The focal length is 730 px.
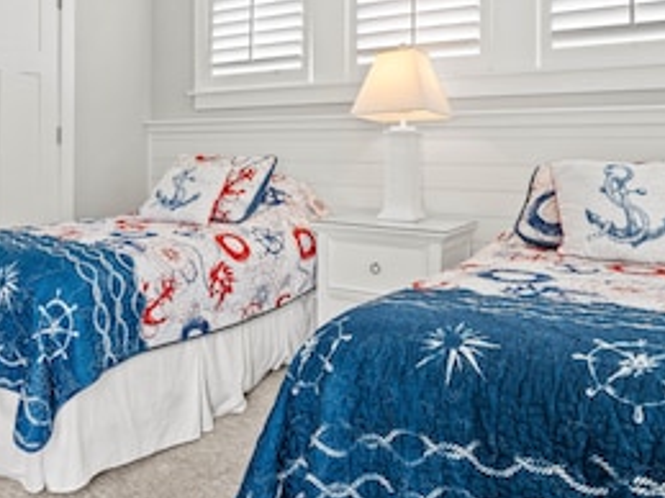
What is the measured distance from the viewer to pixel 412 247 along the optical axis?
2.96m

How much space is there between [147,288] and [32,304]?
16.7 inches

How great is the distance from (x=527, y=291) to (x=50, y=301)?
1.31 meters

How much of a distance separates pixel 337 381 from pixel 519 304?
1.48 feet

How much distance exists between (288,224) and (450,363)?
1.98 metres

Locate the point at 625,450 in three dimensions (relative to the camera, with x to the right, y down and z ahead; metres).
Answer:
(0.45, 0.31, 1.28)

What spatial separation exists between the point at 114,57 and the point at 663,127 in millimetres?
2905

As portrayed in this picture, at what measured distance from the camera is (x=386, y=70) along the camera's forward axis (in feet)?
10.1

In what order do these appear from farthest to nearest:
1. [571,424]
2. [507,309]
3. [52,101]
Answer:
[52,101] > [507,309] > [571,424]

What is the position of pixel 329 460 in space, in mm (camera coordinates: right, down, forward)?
(-15, 403, 1477)

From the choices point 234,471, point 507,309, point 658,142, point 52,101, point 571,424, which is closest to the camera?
point 571,424

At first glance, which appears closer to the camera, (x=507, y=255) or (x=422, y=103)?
(x=507, y=255)

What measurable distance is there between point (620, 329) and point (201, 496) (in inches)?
52.7

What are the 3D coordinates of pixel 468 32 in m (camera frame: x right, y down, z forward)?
(0.61, -1.01, 3.36)

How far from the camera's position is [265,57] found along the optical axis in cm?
394

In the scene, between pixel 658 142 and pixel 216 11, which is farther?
pixel 216 11

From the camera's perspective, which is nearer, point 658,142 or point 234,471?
point 234,471

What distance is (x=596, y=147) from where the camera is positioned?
314 centimetres

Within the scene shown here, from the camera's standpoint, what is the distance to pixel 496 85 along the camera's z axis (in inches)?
130

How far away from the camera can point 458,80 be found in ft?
11.1

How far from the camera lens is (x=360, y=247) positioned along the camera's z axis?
304 centimetres

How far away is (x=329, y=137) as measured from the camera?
149 inches

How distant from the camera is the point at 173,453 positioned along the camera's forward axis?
2530mm
